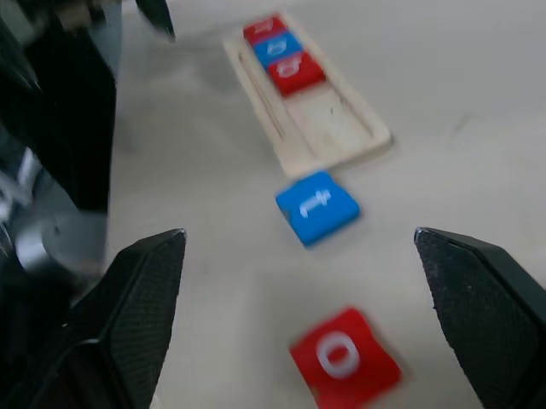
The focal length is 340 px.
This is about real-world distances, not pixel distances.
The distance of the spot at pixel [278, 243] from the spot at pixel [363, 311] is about 45 millimetres.
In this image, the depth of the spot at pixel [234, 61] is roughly 240 millimetres.
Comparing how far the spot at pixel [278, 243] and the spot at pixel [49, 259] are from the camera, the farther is the spot at pixel [49, 259].
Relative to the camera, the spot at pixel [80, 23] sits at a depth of 221 millimetres.
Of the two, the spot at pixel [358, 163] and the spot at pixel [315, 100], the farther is the spot at pixel [315, 100].
